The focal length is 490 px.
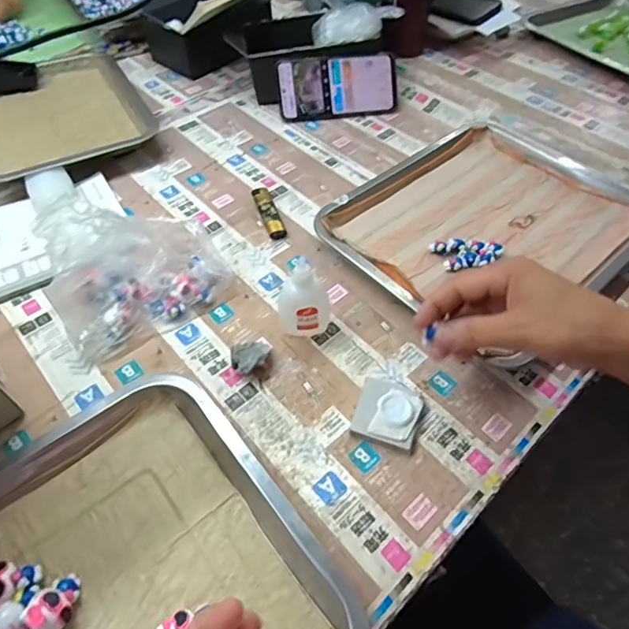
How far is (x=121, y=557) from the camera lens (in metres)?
0.341

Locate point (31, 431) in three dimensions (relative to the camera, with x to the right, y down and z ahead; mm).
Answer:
(-220, 91, 396)

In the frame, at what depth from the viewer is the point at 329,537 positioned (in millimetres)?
347

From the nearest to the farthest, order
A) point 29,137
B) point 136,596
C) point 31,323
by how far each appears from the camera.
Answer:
point 136,596 → point 31,323 → point 29,137

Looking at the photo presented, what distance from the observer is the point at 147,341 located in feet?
1.482

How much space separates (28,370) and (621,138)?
684 millimetres

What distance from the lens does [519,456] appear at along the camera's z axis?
380 mm

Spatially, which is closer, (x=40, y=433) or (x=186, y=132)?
(x=40, y=433)

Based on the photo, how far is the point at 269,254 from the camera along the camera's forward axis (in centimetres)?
51.8

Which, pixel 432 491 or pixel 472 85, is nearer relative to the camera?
pixel 432 491

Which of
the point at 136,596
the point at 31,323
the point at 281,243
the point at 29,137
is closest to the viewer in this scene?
the point at 136,596

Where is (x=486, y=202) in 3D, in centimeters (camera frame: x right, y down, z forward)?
(19.7, -12.8, 55.2)

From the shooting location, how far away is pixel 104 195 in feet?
1.835

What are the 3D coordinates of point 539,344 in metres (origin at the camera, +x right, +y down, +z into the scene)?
(0.147, 0.019, 0.317)

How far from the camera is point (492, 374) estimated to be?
0.425 meters

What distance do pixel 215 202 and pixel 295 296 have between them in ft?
0.688

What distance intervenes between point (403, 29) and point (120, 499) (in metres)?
0.652

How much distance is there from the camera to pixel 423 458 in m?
0.383

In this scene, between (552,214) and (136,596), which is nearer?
(136,596)

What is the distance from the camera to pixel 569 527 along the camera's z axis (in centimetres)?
97.9

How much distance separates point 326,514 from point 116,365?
8.69 inches

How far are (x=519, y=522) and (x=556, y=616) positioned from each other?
22.33 inches

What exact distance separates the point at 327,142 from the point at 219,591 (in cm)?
51.2
